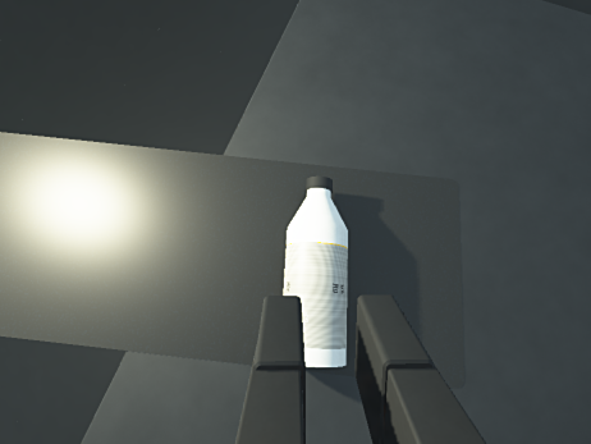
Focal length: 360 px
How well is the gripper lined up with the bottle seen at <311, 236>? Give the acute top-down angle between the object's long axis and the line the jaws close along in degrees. 86°.
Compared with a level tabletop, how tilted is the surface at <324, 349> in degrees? 15°.
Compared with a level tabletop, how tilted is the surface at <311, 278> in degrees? 11°.
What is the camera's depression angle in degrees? 77°.
